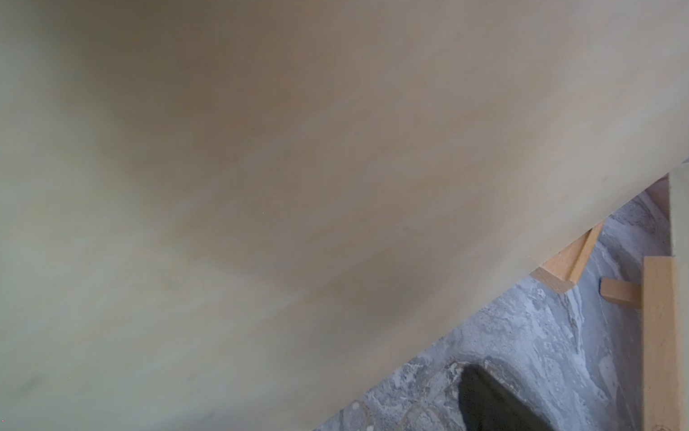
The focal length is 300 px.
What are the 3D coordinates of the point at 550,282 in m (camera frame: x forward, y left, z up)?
(0.307, -0.193, -0.059)

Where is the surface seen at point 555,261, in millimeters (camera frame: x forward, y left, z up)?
(300, -193, -39)

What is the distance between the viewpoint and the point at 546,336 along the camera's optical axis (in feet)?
0.97

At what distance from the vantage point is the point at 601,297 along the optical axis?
333 mm

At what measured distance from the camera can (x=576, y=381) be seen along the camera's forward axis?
0.29 meters

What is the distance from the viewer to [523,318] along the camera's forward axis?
293 mm

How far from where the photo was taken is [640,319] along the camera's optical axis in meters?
0.34

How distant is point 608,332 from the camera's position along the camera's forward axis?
1.055ft

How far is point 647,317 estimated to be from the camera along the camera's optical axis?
27.5 cm

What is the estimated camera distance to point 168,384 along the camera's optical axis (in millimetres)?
63

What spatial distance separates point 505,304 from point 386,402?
14.2 cm

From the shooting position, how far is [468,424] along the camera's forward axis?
9.5cm

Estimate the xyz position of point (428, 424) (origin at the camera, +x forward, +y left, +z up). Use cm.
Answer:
(23.6, -6.2, -14.6)
